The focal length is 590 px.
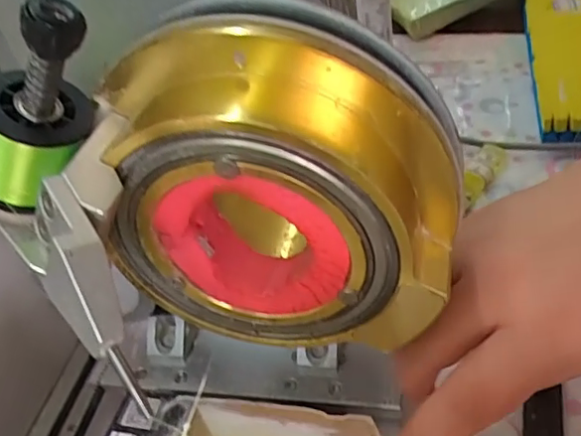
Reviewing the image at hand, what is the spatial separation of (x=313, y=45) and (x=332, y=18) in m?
0.02

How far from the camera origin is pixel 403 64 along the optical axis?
16.5 centimetres

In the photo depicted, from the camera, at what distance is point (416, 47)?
0.54 m

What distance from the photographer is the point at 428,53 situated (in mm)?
535

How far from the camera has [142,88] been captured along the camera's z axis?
0.17m

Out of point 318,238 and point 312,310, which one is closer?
point 318,238

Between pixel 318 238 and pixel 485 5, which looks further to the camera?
pixel 485 5

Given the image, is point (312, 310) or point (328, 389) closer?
point (312, 310)

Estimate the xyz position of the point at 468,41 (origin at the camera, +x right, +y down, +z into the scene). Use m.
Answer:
(0.163, -0.162, 0.526)

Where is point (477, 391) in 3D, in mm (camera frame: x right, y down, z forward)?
(63, 58, 194)

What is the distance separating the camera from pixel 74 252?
14.5cm

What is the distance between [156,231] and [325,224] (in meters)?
0.05

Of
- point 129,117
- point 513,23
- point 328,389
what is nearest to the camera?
point 129,117

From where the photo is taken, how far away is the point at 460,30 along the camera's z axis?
539mm

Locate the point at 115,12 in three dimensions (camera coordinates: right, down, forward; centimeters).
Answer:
(-5.2, -6.1, 18.1)

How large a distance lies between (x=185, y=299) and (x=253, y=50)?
0.296ft

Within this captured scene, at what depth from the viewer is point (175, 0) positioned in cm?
17.2

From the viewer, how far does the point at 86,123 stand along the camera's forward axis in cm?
17.2

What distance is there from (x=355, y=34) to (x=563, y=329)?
12.4 cm

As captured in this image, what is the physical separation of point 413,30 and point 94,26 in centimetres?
41.3

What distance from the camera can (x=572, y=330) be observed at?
0.652ft

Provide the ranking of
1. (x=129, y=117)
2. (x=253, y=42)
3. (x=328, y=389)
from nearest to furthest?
(x=253, y=42) < (x=129, y=117) < (x=328, y=389)

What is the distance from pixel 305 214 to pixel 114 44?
0.08 m
